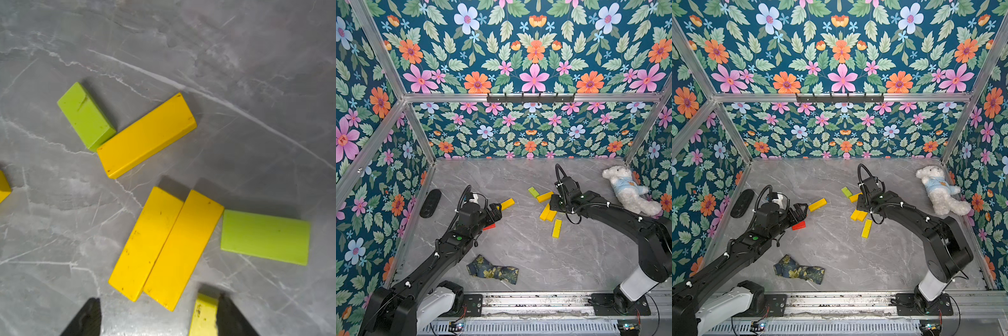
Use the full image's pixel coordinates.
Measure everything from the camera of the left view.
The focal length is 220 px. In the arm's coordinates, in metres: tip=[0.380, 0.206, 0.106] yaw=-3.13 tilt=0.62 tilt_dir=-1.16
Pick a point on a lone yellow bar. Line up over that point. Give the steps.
Lone yellow bar: at (200, 335)
Where the gripper would land: (178, 265)
Gap right in the picture ~ 0.016 m
Gap up in the picture ~ -0.048 m
Picture right, in the arm's axes = (cos(yaw), sin(yaw)) = (cos(-3.13), sin(-3.13)) = (-1.000, -0.012)
Picture up, in the arm's axes = (-sin(yaw), cos(yaw)) = (0.012, -1.000)
Move = gap right * picture right + gap up * picture up = 0.016 * (-1.000, -0.012) + (-0.048) * (0.012, -1.000) = (-0.017, 0.048) m
Goal = tip + move = (0.380, 0.206) + (-0.017, 0.048) = (0.363, 0.254) m
Length of the move = sqrt((-0.017)**2 + 0.048**2) = 0.051 m
Already lined up (within 0.02 m)? 0.051 >= 0.02, so no
